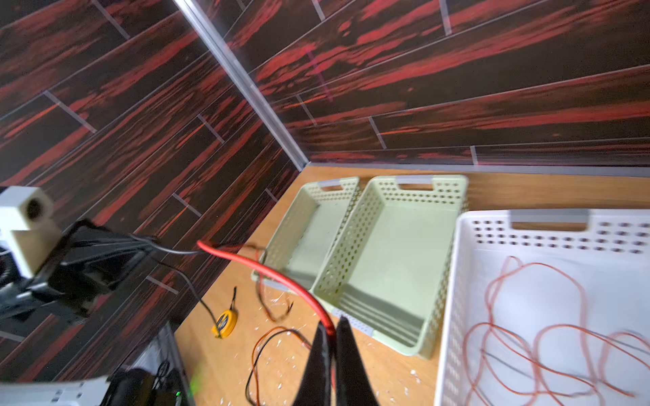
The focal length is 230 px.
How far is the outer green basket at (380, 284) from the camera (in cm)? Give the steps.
Physical span ~ 29.8 cm
Edges: (369, 335), (404, 176)
Span in pixels = sqrt((404 - 369)**2 + (335 - 176)**2) = 163 px
Distance = focal length * physical span / span in pixels = 230 * 29.8 / 163 = 42.0 cm
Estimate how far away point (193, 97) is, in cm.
73.6
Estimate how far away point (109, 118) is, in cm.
61.3
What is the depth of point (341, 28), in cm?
46.2
